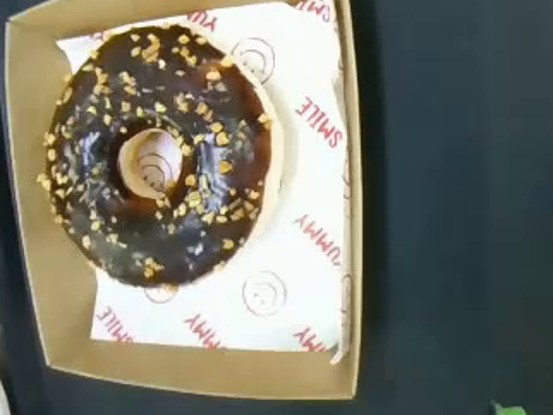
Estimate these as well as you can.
Relative to the camera, the large black tray at pixel (481,175) sits at a depth of 211 millimetres.
From where the picture was taken, point (169,381) is about 236 millimetres away.
The vector from point (318,396) to point (411,362) has a length of 39 millimetres.
The camera sees point (304,288) at a depth of 233 millimetres.
